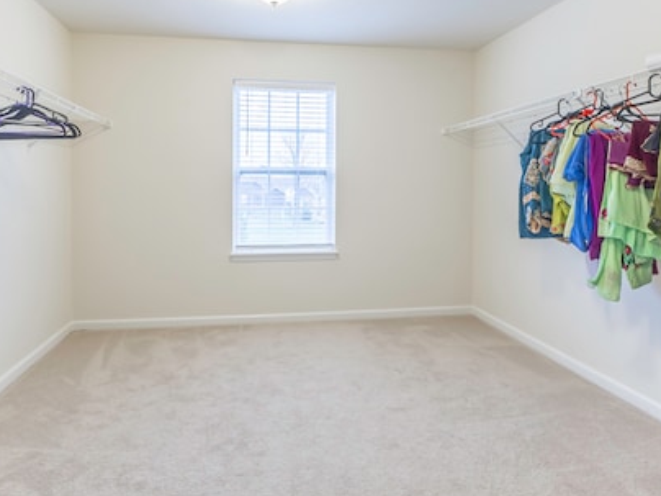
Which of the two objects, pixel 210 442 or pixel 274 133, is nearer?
pixel 210 442

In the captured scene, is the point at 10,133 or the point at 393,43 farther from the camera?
the point at 393,43

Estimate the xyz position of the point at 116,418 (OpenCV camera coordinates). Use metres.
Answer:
(-1.11, 0.87, 2.51)

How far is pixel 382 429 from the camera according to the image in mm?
2471

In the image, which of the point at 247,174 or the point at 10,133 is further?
the point at 247,174

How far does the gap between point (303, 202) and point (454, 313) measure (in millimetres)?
1730

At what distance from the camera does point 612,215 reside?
7.38 feet

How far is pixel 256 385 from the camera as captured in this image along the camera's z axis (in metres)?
2.96

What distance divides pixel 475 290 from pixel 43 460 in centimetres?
358

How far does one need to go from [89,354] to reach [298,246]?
72.7 inches

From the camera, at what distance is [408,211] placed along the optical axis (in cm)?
439

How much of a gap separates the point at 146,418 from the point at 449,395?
5.48 ft

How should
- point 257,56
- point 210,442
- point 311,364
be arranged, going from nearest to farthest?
point 210,442
point 311,364
point 257,56

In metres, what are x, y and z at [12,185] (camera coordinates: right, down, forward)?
(-1.96, -0.38, 2.83)

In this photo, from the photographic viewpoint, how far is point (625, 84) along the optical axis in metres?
2.54

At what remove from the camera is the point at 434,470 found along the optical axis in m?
2.14

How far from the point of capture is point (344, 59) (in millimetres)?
4119

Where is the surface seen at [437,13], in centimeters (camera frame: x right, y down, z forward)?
(77, -169, 338)

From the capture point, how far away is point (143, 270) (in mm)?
3994

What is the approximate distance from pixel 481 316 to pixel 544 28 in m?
2.41

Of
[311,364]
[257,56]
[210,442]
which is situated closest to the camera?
[210,442]

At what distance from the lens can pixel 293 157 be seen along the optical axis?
420 cm

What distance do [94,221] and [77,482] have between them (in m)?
2.40
